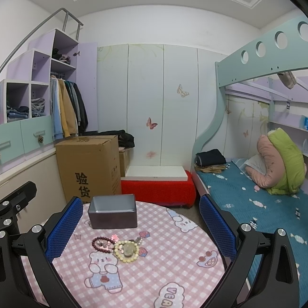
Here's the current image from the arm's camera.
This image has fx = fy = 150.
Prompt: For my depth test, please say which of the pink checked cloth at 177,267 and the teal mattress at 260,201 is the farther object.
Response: the teal mattress

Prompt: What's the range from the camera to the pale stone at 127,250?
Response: 304 mm or so.

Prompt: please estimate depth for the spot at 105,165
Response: 993 mm.

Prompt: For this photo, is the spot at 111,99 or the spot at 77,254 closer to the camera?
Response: Should be the spot at 77,254.

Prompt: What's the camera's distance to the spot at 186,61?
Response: Roughly 1421 mm from the viewpoint.

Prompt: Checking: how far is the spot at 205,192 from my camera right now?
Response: Roughly 1222 mm from the viewpoint.

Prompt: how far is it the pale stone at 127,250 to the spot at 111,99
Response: It's about 1573 mm.

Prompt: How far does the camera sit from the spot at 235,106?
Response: 1547 mm.

